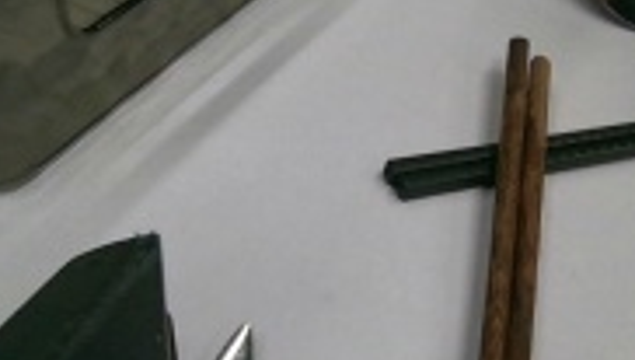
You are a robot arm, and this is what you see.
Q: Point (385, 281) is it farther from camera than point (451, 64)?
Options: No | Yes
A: No
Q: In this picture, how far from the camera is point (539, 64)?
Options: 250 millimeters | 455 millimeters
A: 250 millimeters
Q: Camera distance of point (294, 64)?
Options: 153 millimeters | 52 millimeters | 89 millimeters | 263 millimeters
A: 263 millimeters
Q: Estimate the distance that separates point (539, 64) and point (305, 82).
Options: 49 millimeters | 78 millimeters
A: 78 millimeters
